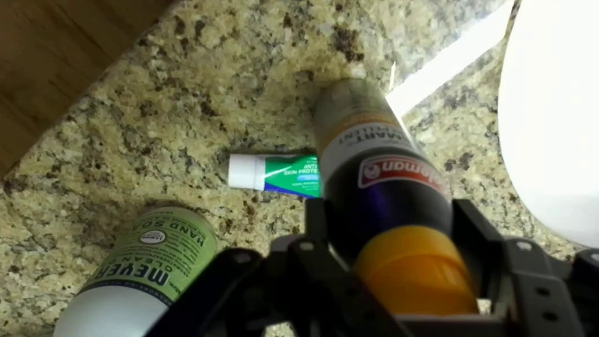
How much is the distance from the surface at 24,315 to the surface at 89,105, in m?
Roughly 0.204 meters.
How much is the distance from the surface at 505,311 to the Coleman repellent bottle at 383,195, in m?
Roughly 0.052 meters.
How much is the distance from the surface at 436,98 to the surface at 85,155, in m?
Roughly 0.256 meters.
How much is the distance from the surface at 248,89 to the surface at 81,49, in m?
Roughly 1.083 meters.
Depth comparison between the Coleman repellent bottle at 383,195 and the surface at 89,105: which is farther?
The surface at 89,105.
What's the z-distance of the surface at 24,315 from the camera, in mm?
Roughly 367 millimeters.
